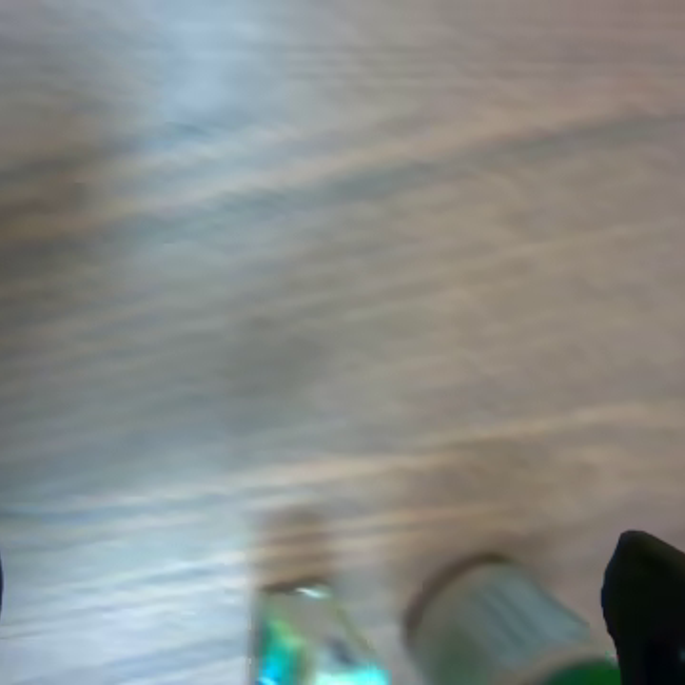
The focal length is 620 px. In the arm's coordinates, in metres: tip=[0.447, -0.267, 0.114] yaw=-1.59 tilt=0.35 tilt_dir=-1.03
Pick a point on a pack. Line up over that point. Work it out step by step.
Pack: pixel (314, 651)
Spot straight below the gripper: (179, 352)
Error right in the picture ≈ 0.038 m
Error up in the picture ≈ -0.101 m
Picture right, in the arm's axes = (cos(yaw), sin(yaw)) = (cos(-1.59), sin(-1.59)) = (-0.019, -1.000)
Picture up, in the arm's axes = (-sin(yaw), cos(yaw)) = (1.000, -0.019)
Move = error right · picture right + error up · picture up = 0.038 · (-0.019, -1.000) + (-0.101) · (1.000, -0.019) = (-0.102, -0.036) m
Goal = tip + move = (0.447, -0.267) + (-0.102, -0.036) = (0.345, -0.303) m
Distance to move = √((-0.102)² + (-0.036)²) = 0.108 m
Lined up before the move (within 0.02 m)? 0.108 ≥ 0.02, so no
